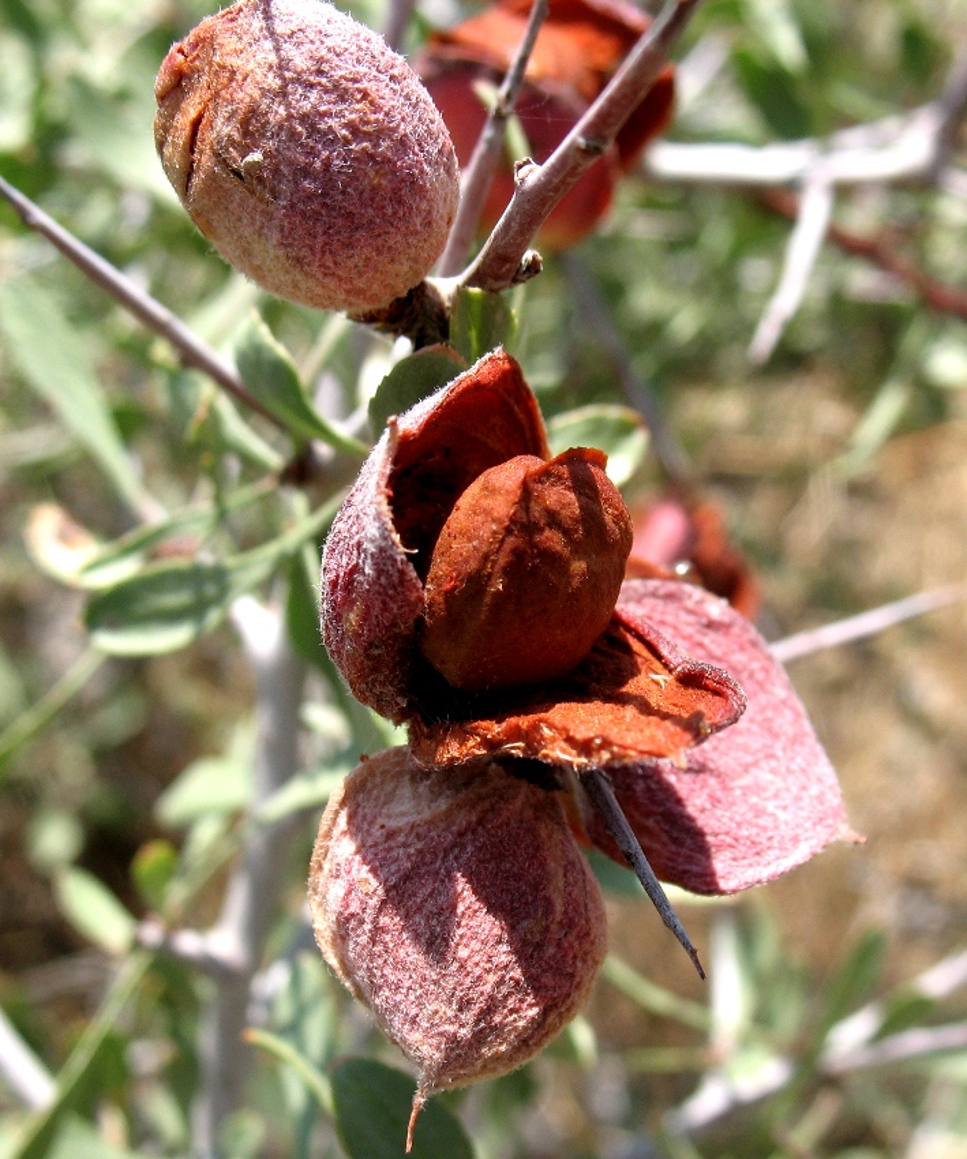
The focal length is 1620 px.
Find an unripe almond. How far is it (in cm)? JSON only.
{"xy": [457, 912], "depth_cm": 6.3}
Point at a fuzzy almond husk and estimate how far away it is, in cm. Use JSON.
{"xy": [415, 521], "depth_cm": 6.4}
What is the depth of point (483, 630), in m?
0.062
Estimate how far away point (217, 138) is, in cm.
6.4
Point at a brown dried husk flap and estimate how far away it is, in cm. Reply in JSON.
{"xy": [595, 709], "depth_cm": 6.1}
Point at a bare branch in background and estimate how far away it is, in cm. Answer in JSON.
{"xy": [865, 623], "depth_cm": 10.5}
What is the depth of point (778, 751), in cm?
7.2
